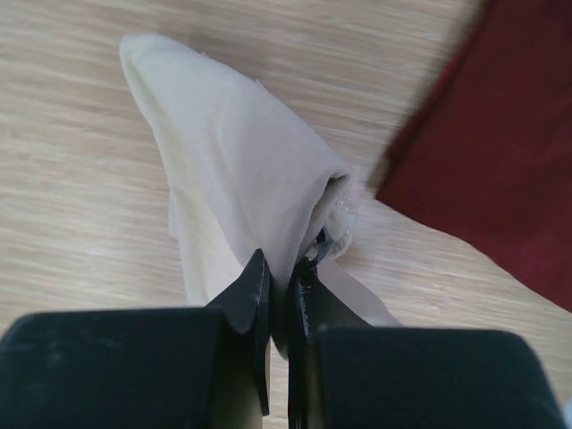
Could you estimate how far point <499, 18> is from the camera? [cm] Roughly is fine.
25 centimeters from the camera.

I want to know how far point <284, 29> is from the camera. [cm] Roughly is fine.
28 centimeters or so.

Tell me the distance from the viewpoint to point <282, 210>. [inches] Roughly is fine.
5 inches, roughly.

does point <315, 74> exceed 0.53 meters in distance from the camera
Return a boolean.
False

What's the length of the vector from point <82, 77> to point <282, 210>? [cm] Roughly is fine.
Close to 26 centimeters.

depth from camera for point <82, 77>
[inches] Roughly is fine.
11 inches from the camera.

